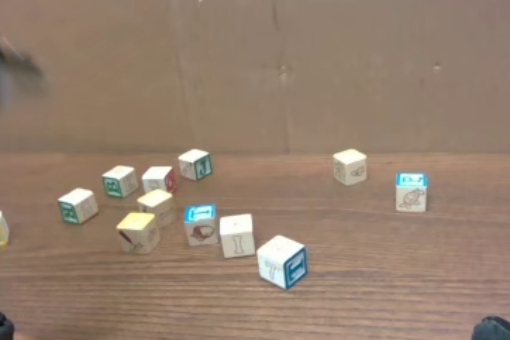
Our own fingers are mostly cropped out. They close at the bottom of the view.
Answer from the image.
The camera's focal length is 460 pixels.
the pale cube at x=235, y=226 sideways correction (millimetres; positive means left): 18
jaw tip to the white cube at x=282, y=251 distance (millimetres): 298
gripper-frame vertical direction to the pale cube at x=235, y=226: down
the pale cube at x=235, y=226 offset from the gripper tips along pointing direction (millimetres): 304
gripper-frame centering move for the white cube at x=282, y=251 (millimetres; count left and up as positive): -24, -154
